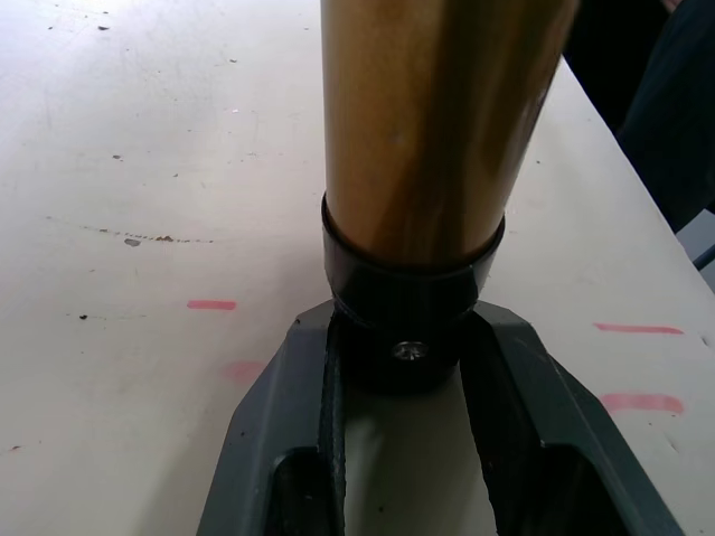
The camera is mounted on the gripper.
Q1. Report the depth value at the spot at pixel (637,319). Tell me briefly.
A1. About 4.6 inches from the camera.

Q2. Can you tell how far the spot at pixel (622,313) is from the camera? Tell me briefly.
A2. 4.6 inches.

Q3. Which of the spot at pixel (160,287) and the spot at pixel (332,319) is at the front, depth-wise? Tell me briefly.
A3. Closer: the spot at pixel (332,319)

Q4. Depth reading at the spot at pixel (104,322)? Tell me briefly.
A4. Roughly 3.9 inches from the viewpoint.

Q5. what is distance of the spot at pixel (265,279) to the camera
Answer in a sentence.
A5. The camera is 4.4 inches from the spot at pixel (265,279).

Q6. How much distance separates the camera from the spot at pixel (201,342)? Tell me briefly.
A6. Roughly 3.9 inches from the viewpoint.

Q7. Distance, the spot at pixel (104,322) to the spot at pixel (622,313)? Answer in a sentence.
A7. That's roughly 5.1 inches.

